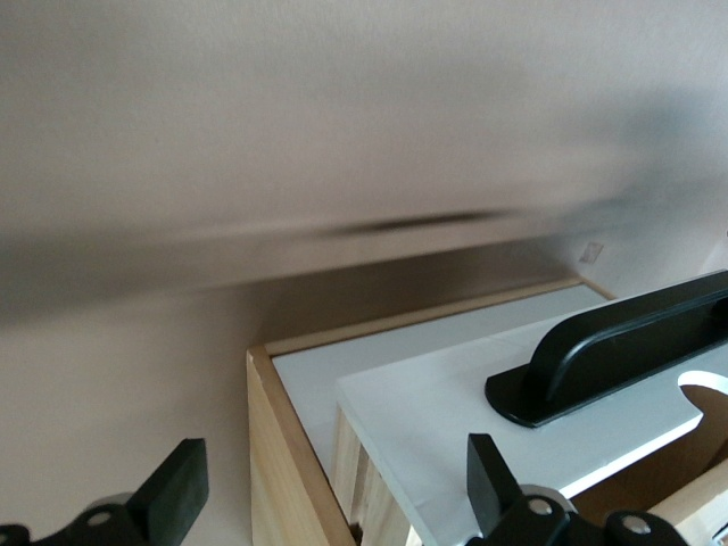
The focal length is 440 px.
Question: What's the distance from my viewpoint to the spot at (241, 470)?
Answer: 0.367m.

Question: Locate a black handle with one point.
Answer: (614, 353)

Question: At which pixel can you see a white panel, and how far away, in m?
Answer: (455, 421), 0.188m

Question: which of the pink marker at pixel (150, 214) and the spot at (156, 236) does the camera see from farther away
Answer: Can't see any pink marker.

